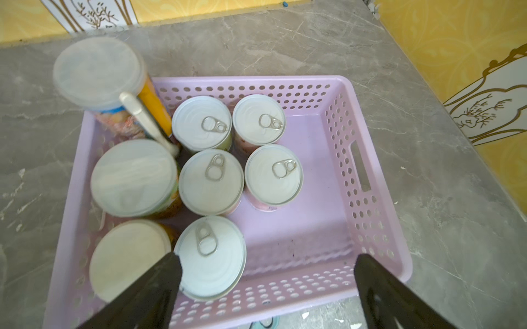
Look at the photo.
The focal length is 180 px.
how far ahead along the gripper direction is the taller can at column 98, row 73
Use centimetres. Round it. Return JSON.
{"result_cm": 10}
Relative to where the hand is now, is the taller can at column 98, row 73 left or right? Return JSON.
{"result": "left"}
